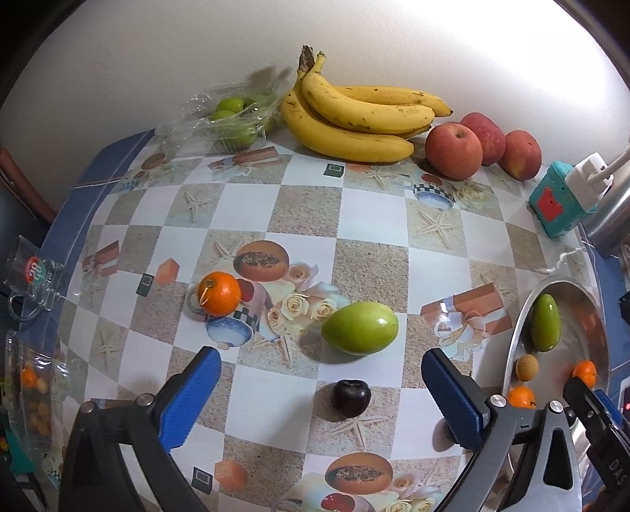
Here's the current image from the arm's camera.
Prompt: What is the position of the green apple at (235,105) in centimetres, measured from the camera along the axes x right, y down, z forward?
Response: (-13.1, -26.9, 29.2)

